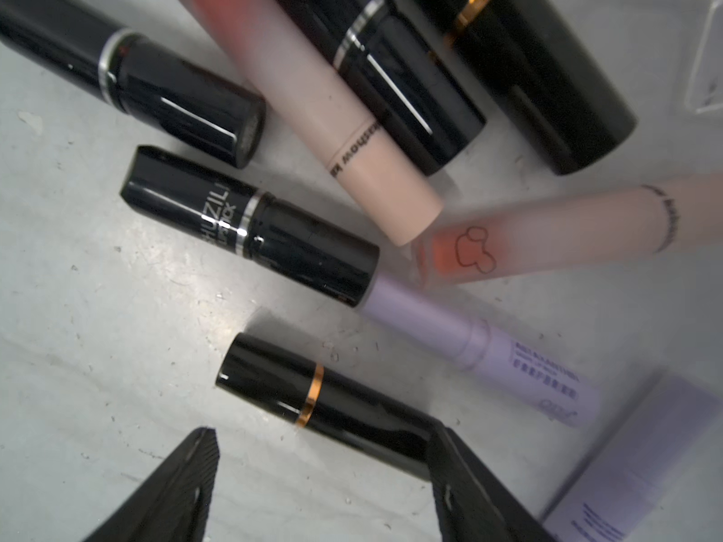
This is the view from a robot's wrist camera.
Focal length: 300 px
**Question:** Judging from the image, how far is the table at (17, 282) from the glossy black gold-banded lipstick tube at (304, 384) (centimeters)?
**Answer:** 11.5 centimeters

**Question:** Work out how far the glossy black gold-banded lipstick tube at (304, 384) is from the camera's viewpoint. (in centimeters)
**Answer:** 9.6 centimeters

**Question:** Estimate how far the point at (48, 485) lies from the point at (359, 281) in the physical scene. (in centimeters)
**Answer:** 16.4 centimeters

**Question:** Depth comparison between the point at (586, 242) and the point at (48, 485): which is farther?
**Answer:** the point at (48, 485)

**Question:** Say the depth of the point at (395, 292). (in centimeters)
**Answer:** 9.6 centimeters

